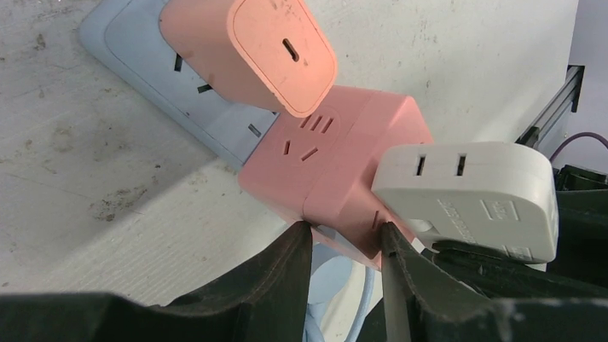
Measured from the gripper's fingertips, the farther of the pink cube socket at pixel (347, 172) and the white plug at pixel (467, 199) is the white plug.
For the pink charger at pixel (254, 40) to get to the white plug at pixel (467, 199), it must be dragged across the image to the right.
Considering only the image's vertical axis, the way the pink charger at pixel (254, 40) lies from the white plug at pixel (467, 199) is up.
